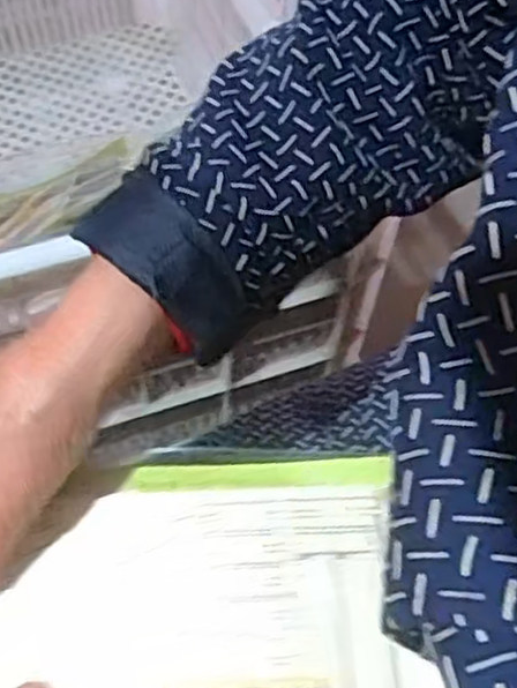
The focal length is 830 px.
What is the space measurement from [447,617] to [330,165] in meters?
0.191

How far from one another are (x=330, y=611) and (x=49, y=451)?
0.123 meters

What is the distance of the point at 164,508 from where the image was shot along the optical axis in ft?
1.103

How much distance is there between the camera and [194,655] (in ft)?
1.047

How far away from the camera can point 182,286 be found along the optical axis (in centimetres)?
30.8

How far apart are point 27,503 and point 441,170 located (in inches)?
8.49

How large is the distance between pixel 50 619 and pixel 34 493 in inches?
2.25

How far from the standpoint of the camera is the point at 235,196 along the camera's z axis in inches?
12.19

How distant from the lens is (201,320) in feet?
1.040

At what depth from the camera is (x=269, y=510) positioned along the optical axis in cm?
33.5

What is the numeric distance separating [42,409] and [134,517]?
0.067 metres

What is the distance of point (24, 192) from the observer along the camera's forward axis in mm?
644

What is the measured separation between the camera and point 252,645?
12.63 inches

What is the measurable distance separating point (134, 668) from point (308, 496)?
9.4 centimetres

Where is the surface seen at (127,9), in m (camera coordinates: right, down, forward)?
(-0.159, -0.403, 0.977)

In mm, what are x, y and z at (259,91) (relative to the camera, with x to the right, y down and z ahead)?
(0, -102, 334)

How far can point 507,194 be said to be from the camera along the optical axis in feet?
0.679

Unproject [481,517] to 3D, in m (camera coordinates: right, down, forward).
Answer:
(0.047, 0.037, 0.185)
